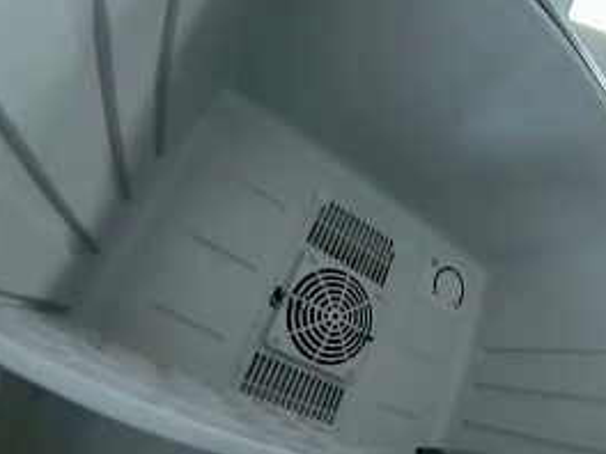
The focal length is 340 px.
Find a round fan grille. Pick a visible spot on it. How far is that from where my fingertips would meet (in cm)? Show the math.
Where the fingertips would meet: pixel (350, 433), depth ≈ 11.0 cm
Round fan grille: pixel (329, 310), depth ≈ 27.7 cm
Forward = object depth − fingertip depth = 27.7 − 11.0 = 16.7 cm
Right of the fingertips ≈ -0.6 cm
Down from the fingertips ≈ -2.4 cm
Straight-line distance = √(forward² + right² + down²) = √(16.7² + (-0.6)² + (-2.4)²) = 16.9 cm
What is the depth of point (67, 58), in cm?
7.0
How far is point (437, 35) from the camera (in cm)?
17.2
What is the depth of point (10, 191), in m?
0.08
